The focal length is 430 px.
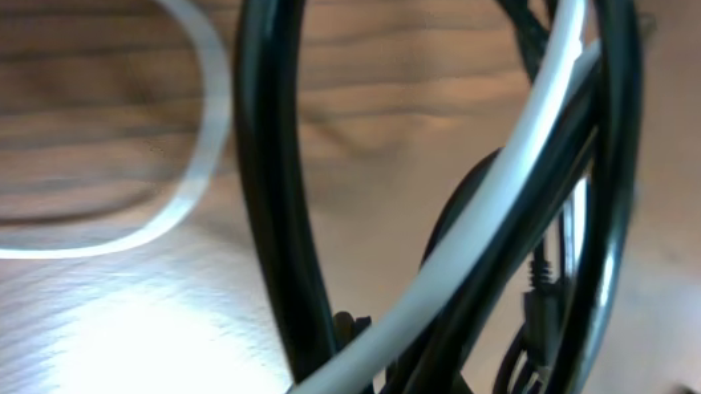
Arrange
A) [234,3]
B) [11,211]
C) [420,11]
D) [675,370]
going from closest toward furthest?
[11,211], [234,3], [420,11], [675,370]

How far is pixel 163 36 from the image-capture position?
15.4cm

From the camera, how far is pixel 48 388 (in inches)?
6.08

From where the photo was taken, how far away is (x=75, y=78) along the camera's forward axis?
144 mm

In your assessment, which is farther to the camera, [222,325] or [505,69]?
[505,69]

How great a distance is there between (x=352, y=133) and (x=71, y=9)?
112 millimetres

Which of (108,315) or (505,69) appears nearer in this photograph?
(108,315)

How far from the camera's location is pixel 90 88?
146 millimetres

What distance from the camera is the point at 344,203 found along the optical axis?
0.20 m

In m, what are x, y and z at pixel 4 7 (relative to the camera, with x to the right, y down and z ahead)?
(-0.102, -0.056, 0.132)

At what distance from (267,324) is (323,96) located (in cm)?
10.3

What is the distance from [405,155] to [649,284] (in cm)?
33.0

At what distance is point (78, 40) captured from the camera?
0.468 feet

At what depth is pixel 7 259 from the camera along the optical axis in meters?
0.14

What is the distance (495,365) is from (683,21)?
0.34 meters

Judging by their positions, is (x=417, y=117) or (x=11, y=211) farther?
(x=417, y=117)

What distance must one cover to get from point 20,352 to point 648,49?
43.0cm

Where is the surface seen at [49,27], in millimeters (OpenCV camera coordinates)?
(-93, -53, 138)

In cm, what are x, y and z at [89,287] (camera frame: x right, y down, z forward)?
(-9.0, 3.1, 15.6)

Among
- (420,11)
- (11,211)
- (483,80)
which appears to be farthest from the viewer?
(483,80)

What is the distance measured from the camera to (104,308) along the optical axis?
0.522ft

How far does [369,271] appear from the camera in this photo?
217 millimetres

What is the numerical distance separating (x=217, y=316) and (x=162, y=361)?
0.081 feet
